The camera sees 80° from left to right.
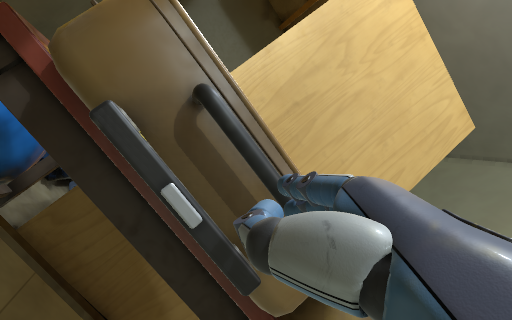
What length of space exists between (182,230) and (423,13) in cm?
276.7

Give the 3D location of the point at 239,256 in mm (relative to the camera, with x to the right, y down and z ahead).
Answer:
(-12, 71, 224)

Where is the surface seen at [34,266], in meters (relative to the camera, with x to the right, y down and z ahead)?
(-0.507, 0.244, 0.703)

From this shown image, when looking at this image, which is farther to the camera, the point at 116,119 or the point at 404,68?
the point at 404,68

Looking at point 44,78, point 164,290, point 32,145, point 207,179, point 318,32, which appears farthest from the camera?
point 318,32

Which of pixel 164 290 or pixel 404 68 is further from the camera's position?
pixel 404 68

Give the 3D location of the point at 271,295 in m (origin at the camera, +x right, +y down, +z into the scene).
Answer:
(0.014, 0.124, 0.281)

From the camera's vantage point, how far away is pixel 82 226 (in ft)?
3.114

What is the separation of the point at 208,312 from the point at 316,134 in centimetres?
89.8

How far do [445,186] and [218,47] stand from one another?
2.446 m

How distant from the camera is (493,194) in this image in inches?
97.83

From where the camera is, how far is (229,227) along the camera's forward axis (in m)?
0.267

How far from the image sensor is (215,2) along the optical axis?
259.7cm

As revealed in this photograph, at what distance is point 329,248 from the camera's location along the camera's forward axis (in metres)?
0.079

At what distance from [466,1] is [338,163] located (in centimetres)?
178.9

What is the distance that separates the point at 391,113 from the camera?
4.133 ft

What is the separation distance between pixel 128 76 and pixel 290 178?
0.157 meters

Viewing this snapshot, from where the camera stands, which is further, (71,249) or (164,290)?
(164,290)

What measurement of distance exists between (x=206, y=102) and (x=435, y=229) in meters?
0.186

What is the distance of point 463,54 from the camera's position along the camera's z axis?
2.351 meters

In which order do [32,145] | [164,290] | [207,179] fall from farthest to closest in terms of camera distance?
[164,290]
[32,145]
[207,179]

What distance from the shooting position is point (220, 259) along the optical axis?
22.0 cm

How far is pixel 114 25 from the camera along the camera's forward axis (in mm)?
241
